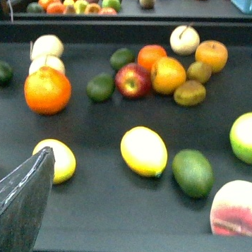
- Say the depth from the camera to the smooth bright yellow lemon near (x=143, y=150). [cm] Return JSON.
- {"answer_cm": 44.6}
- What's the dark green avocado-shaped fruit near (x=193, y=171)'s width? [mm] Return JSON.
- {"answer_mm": 59}
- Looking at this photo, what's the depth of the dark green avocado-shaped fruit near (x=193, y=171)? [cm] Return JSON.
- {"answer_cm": 41.6}
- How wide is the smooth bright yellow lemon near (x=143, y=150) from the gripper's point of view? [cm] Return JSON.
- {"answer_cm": 7.7}
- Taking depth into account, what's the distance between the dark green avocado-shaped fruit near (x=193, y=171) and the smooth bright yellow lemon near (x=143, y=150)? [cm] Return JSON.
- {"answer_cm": 8.3}
